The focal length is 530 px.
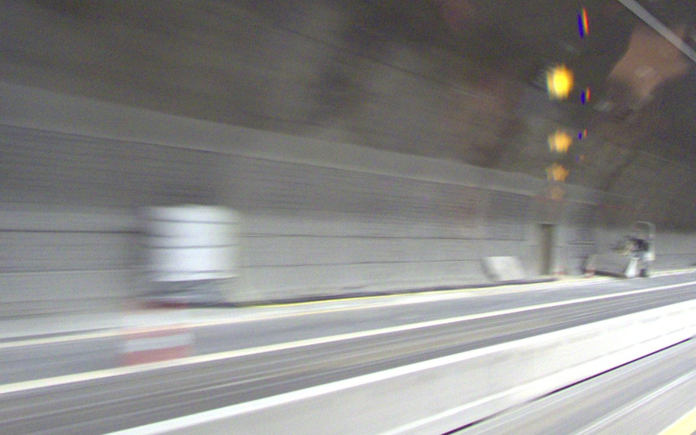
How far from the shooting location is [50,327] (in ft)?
25.1

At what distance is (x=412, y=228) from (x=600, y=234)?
44.5 feet

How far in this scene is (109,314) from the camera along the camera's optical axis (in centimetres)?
881

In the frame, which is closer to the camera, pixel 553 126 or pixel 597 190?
pixel 553 126

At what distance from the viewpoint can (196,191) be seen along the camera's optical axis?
10.8 meters

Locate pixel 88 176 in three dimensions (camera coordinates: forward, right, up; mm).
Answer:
(9265, -4683, 714)

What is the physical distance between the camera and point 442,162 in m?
16.1

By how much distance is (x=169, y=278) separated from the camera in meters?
9.41

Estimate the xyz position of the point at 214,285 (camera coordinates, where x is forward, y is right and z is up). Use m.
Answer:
(10.31, -2.66, -1.30)

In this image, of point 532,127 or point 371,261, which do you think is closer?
point 371,261

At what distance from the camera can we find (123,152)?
9663 millimetres

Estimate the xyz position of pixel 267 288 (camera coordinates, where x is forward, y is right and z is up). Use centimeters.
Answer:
(1171, -181, -152)

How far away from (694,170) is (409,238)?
22828 millimetres

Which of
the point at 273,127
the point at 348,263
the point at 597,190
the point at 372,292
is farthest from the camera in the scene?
the point at 597,190

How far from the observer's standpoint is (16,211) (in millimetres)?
8463

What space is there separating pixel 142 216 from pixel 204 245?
1.38 m

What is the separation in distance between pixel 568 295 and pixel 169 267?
34.9ft

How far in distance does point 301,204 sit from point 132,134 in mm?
4503

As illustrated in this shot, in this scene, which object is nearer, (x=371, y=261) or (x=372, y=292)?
(x=372, y=292)

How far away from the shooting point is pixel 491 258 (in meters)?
18.3

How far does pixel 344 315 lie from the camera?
33.6 ft

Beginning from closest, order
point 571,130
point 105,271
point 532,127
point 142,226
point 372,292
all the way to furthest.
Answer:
point 105,271
point 142,226
point 372,292
point 532,127
point 571,130

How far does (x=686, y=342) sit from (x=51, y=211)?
10265mm
